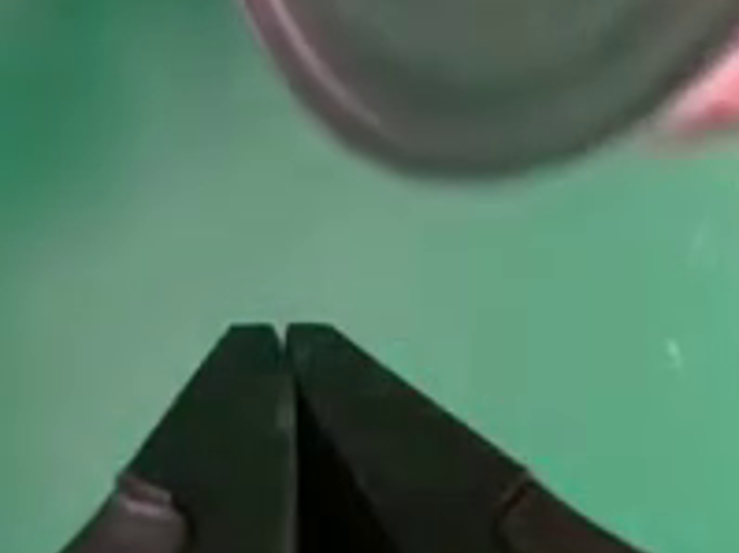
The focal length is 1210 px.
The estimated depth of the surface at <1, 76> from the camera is 121 millimeters.
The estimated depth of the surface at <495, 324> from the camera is 162 millimeters.
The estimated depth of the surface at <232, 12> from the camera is 131 millimeters.
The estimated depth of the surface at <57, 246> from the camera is 131 millimeters.
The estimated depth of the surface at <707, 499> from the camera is 191 millimeters.
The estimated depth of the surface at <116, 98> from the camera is 128 millimeters.
